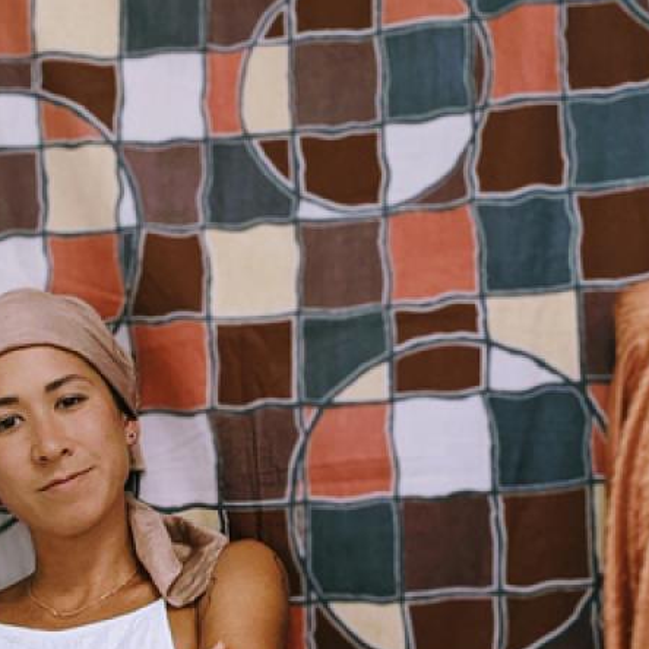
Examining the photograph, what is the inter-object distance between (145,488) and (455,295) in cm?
53

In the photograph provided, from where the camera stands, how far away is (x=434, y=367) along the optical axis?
5.66 feet

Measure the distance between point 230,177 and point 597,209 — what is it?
1.76ft

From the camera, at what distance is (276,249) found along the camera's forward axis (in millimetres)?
1798

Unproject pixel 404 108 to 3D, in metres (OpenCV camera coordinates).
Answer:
(0.12, -0.31, 1.78)

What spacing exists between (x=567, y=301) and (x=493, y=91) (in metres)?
0.32

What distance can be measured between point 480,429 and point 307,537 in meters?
0.29

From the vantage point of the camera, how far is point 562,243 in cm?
170

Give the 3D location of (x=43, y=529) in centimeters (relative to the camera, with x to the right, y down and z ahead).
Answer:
(-36, 27, 159)

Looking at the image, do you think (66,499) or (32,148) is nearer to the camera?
(66,499)

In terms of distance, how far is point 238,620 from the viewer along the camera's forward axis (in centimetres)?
146

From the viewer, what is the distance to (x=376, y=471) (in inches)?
67.9

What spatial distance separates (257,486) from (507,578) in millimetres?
375

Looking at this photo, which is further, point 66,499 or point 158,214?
point 158,214

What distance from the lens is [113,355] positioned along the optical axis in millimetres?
1657

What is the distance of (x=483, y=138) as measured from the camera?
5.72 feet

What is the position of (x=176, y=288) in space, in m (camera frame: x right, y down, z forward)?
(-0.22, -0.05, 1.82)

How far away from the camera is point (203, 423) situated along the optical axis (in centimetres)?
179

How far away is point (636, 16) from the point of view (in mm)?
1704

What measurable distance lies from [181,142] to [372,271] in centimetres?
35

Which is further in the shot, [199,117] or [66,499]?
[199,117]
